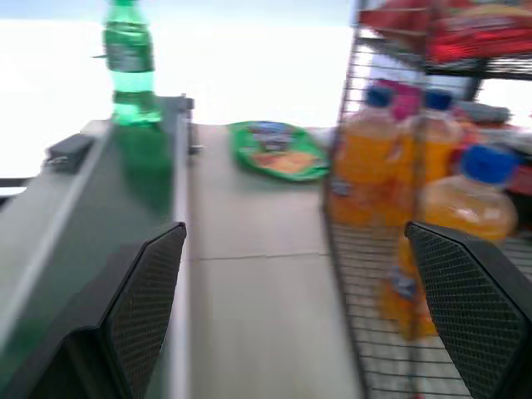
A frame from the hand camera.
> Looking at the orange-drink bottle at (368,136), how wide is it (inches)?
I'd put it at 2.1 in.
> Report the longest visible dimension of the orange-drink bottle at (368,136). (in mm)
Around 155 mm, longest side.
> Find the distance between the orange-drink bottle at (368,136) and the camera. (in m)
The camera is 0.331 m from the orange-drink bottle at (368,136).
